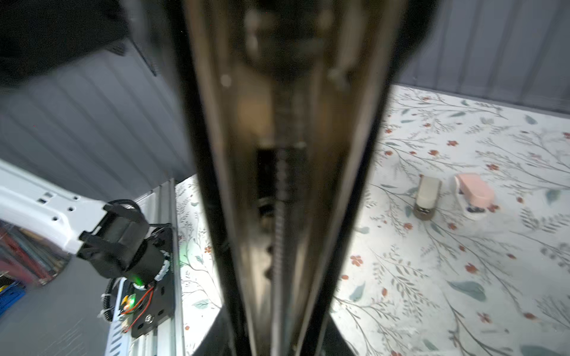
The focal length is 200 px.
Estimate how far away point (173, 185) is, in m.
0.61
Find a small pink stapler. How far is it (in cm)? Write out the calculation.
Location: (473, 193)
Edge pixels: (474, 173), (475, 219)
Apparent size = √((475 − 474)² + (219 − 173)²) = 46 px
Physical size ≈ 6.1 cm
Distance = focal length × physical size ÷ apparent size = 200 × 6.1 ÷ 46 = 26.5 cm
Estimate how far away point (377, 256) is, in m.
0.29
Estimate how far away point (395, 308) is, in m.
0.24
